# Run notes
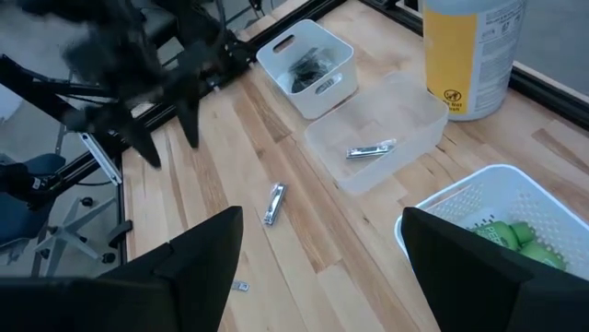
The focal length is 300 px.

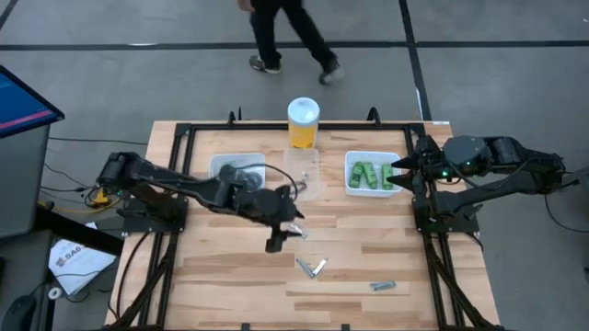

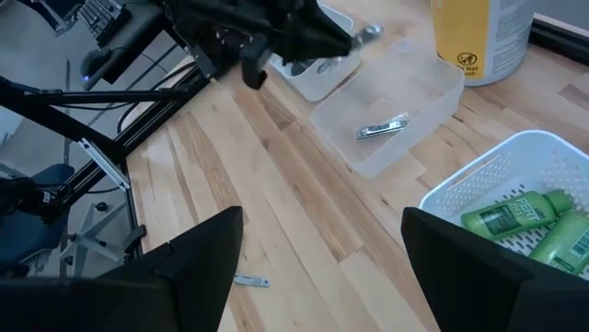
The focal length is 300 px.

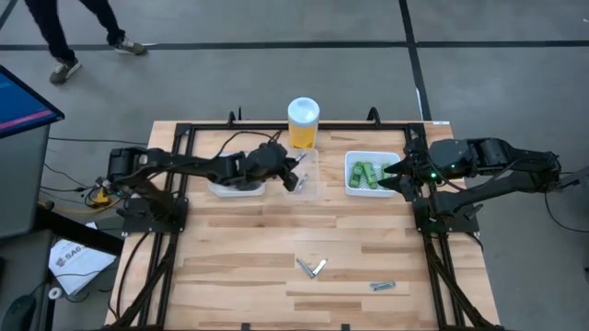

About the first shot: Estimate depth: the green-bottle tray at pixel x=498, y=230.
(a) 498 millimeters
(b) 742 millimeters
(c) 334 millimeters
c
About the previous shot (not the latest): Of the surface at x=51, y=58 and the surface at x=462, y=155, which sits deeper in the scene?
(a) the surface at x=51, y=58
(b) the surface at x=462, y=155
a
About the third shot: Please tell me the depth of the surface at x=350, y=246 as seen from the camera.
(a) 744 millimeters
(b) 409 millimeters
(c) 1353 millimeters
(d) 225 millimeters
b
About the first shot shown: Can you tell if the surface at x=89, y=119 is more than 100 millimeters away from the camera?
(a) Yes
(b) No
a
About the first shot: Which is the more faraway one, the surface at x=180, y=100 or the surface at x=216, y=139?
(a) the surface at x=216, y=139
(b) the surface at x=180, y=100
a
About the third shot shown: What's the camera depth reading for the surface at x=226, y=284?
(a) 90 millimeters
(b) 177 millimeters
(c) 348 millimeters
a
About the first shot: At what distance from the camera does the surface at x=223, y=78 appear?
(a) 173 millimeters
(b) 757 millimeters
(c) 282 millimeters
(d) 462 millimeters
b
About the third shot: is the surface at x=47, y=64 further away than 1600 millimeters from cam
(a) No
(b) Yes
b
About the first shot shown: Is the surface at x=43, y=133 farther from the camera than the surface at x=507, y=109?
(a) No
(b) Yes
b
